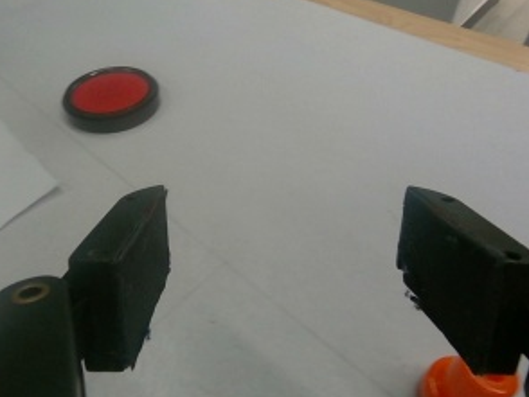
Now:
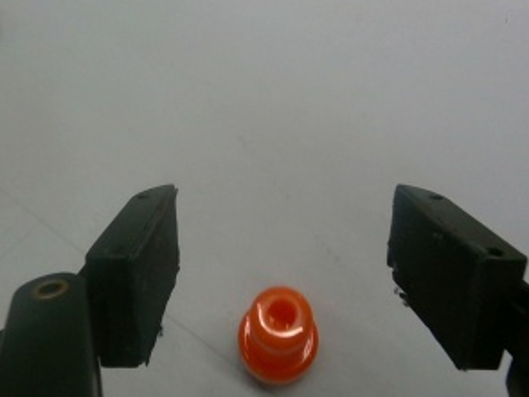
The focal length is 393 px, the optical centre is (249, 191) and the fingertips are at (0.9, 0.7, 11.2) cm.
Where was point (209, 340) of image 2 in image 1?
[387, 386]
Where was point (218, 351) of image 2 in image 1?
out of view
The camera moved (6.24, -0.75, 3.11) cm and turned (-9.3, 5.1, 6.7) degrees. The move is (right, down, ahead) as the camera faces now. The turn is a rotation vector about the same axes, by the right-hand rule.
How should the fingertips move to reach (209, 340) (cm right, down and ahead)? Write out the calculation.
Same point in image 1: (387, 386)
Lens distortion: small
Without the rotation = (387, 386) rotated by (9.3, -5.1, -6.7) degrees = (358, 294)
Parallax in x = 358 − 209 = 149 px
Pixels from centre = 358 − 249 = 109 px
Depth = (focal length × move right − pixels from centre × move ahead) ÷ parallax = (393 × 6.24 − 109 × 3.11) ÷ 149 = (2452.32 − 338.99) ÷ 149 = 2113.33 ÷ 149 = 14.2 cm
Right of the camera = (x − centre x) × depth ÷ focal length = (209 − 249) × 14.2 ÷ 393 = -1.4 cm
Down from the camera = (y − centre y) × depth ÷ focal length = (340 − 191) × 14.2 ÷ 393 = 5.4 cm
From the fingertips = (right, down, depth) − fingertips = (-1.4, 5.4, 14.2) − (0.9, 0.7, 11.2) = (-2.3, 4.7, 3.0) cm
Between the fingers? no
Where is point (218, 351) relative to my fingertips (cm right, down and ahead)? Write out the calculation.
Same point in image 1: out of view, so can't triangulate
Depth by eye ≈ 13.8 cm
Right of the camera = (x − centre x) × depth ÷ focal length = (218 − 249) × 13.8 ÷ 393 = -1.1 cm
Down from the camera = (y − centre y) × depth ÷ focal length = (351 − 191) × 13.8 ÷ 393 = 5.6 cm
From the fingertips = (right, down, depth) − fingertips = (-1.1, 5.6, 13.8) − (0.9, 0.7, 11.2) = (-2.0, 4.9, 2.6) cm
Between the fingers? no
